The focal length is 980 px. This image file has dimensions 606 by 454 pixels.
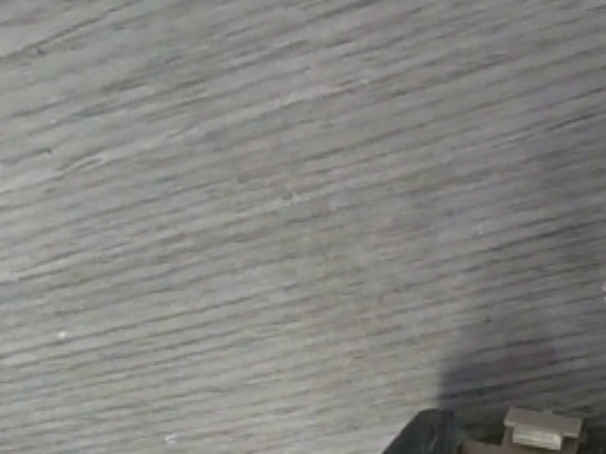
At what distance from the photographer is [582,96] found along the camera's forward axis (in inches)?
4.96

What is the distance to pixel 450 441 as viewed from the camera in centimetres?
13.5

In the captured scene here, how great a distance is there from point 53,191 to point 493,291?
0.07 metres

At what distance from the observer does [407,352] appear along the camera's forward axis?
149 mm

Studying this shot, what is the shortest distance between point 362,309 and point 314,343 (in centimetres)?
1.0

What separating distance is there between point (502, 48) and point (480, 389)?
51 millimetres

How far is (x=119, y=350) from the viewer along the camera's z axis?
0.546 feet

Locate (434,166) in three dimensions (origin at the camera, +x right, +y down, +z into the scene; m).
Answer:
(0.018, -0.008, 0.137)

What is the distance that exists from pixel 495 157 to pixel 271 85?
32 millimetres

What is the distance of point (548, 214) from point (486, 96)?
18mm

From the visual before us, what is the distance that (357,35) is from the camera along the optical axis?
134 millimetres

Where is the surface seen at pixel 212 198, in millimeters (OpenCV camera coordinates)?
(-12, -4, 151)

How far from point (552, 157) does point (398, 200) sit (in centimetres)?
2.3

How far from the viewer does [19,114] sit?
157 millimetres

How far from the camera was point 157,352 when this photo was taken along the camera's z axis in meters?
0.16

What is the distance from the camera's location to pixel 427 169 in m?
0.14

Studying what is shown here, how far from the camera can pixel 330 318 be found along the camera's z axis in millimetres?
151

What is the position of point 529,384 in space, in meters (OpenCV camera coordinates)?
(0.034, 0.023, 0.143)
